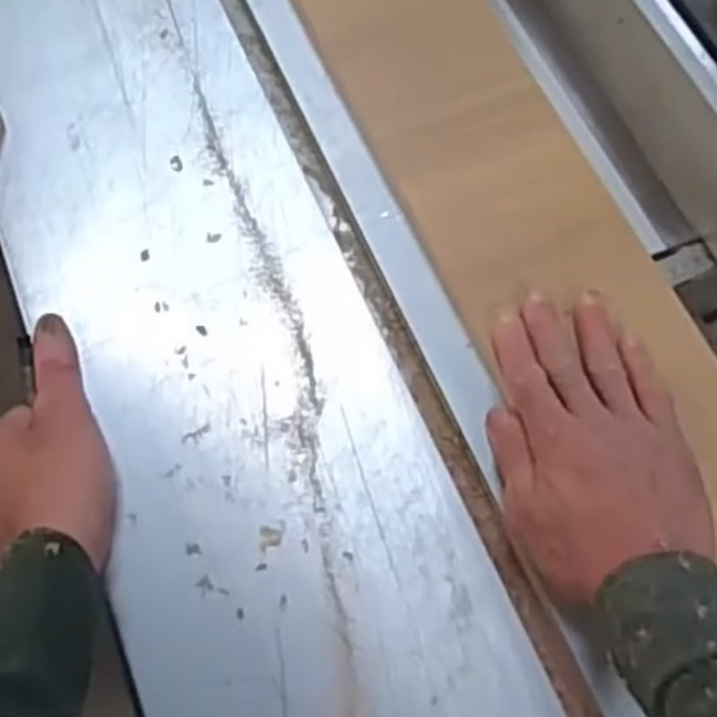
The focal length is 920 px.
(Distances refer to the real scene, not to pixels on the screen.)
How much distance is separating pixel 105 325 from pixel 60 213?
86 millimetres

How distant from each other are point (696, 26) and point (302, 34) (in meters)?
0.278

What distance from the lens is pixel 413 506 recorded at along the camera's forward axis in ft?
1.859

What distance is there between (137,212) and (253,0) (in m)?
0.199

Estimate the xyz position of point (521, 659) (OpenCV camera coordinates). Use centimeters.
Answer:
(8.7, 16.0, 54.8)

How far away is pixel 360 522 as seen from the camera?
0.562 metres

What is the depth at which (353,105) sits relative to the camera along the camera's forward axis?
0.652 m

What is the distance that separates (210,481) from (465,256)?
21.2 cm

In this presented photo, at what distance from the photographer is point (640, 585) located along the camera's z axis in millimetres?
476

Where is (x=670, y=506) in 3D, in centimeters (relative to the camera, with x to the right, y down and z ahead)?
(16.3, 7.4, 52.1)

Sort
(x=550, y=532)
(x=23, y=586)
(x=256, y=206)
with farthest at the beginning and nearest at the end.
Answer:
1. (x=256, y=206)
2. (x=550, y=532)
3. (x=23, y=586)

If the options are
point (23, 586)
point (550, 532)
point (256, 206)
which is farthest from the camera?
point (256, 206)

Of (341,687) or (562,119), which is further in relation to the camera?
(562,119)

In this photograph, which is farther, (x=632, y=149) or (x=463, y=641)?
(x=632, y=149)

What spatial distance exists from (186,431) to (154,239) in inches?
5.14

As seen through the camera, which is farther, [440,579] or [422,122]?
[422,122]

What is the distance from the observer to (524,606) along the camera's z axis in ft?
1.867

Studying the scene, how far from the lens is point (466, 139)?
2.086 ft

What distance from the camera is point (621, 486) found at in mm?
518

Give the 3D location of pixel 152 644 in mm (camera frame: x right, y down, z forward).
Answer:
(-114, 153, 532)

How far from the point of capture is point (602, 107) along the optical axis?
685 mm

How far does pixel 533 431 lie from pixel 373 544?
112 mm

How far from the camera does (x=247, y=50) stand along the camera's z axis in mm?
674
